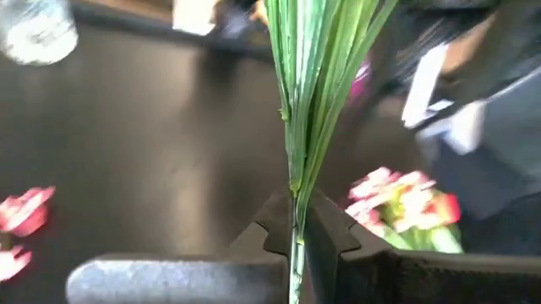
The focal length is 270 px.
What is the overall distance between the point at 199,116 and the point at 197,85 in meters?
0.052

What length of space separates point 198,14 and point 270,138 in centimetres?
22.1

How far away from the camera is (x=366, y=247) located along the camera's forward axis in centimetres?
6.2

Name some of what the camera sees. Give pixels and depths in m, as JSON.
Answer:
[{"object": "green-stemmed spray", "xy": [314, 77], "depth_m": 0.079}]

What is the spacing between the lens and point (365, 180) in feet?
1.331

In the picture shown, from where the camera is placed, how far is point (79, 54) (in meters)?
0.331

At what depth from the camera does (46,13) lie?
0.279 meters

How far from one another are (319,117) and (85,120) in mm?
308

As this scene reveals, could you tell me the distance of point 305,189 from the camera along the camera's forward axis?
9.2 cm

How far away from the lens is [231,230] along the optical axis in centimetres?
30.7

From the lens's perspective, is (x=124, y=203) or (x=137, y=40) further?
(x=137, y=40)

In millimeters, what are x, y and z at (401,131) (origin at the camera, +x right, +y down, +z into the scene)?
(246, -44, 521)

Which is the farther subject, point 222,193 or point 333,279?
point 222,193

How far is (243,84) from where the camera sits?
41.6cm

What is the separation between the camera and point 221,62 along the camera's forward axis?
418mm

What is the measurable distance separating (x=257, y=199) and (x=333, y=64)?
0.274 m

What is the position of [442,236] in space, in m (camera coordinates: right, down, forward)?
(0.266, 0.128, 0.424)

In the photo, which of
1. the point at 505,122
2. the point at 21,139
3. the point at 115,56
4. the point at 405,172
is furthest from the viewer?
the point at 505,122
